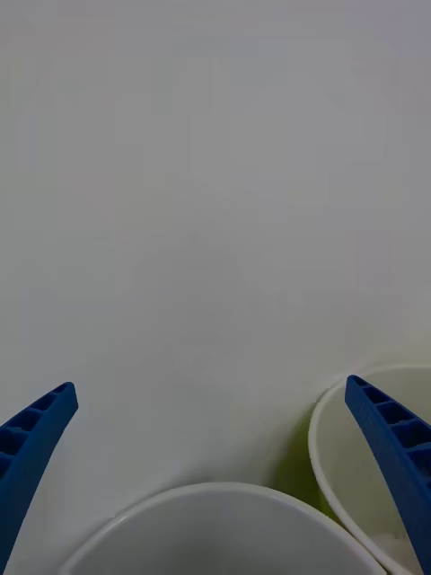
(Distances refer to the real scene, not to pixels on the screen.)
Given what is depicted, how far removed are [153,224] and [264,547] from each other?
0.22 meters

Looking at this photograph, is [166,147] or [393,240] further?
[393,240]

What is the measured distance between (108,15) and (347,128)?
17.1 centimetres

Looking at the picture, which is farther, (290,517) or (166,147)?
(290,517)

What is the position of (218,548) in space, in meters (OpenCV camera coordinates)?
(0.003, 0.179, 0.241)

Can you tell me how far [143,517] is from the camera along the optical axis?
231 millimetres

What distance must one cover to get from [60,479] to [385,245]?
0.30 m

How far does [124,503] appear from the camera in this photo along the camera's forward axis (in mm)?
231

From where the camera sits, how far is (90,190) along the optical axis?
0.18 m

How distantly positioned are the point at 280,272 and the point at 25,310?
0.535 ft

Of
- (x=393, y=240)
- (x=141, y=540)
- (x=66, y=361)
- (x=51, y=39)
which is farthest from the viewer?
(x=393, y=240)

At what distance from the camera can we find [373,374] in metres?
0.34

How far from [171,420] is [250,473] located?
0.345 ft

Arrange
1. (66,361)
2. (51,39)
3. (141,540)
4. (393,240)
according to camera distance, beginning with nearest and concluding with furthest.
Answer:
(51,39) < (66,361) < (141,540) < (393,240)

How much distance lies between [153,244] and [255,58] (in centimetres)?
12.7

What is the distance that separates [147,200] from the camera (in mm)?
193

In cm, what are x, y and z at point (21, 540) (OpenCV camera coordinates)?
(-10.8, 14.2, 19.7)

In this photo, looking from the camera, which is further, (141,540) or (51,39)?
(141,540)

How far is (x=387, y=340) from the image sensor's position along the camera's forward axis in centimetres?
34.1

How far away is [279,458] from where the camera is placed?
0.30 meters

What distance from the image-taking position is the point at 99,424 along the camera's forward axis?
0.678 feet

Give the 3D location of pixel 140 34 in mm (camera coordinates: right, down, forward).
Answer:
(-37, -127, 174)

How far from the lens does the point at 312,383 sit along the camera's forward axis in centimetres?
30.4
